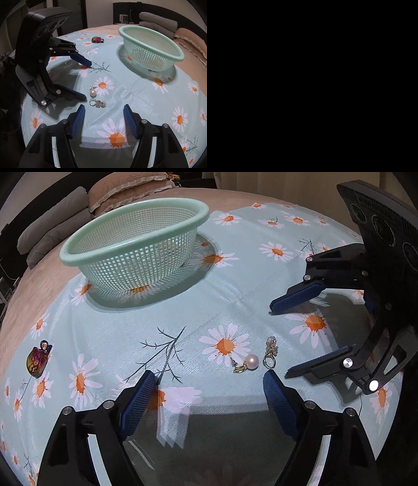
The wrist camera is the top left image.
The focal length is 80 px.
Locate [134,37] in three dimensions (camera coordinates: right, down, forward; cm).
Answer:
(11.8, -18.3, 24.0)

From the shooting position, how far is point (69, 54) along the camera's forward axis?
14.8 cm

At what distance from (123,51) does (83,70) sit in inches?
5.56

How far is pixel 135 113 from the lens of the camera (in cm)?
8.9

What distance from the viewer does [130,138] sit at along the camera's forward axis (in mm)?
92

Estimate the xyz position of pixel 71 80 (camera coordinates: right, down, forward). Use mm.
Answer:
(-70, -13, 164)

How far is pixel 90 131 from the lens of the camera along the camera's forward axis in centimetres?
10.0

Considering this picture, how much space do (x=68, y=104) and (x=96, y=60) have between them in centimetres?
13.2

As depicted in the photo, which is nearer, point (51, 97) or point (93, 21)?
point (51, 97)

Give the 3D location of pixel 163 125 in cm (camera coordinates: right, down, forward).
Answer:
(6.6, 4.3, 6.0)

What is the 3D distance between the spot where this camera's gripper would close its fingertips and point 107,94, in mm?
26

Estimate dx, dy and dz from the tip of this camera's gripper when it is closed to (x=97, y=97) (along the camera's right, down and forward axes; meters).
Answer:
(-0.010, -0.016, 0.009)

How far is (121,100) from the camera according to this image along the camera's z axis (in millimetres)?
132

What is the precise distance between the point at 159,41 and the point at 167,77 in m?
0.157

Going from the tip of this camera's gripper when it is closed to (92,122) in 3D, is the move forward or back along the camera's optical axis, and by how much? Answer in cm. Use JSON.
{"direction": "back", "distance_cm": 2.0}

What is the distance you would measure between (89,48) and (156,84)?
0.241 meters

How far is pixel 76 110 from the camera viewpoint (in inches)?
4.75

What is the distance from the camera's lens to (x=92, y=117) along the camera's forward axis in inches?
4.52

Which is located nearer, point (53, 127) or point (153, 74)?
point (53, 127)

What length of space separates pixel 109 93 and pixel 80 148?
0.105 metres

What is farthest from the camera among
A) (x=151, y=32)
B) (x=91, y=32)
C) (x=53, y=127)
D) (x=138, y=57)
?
(x=91, y=32)

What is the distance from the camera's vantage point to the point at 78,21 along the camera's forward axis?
1.214 m

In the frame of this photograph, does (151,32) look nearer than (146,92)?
No

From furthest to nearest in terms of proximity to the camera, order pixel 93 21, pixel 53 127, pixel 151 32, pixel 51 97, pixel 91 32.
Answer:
pixel 93 21 → pixel 91 32 → pixel 151 32 → pixel 51 97 → pixel 53 127

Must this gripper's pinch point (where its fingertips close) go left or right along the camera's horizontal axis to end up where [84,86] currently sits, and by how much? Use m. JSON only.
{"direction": "left", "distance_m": 0.037}

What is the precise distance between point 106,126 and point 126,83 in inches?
3.59

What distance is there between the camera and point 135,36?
0.782ft
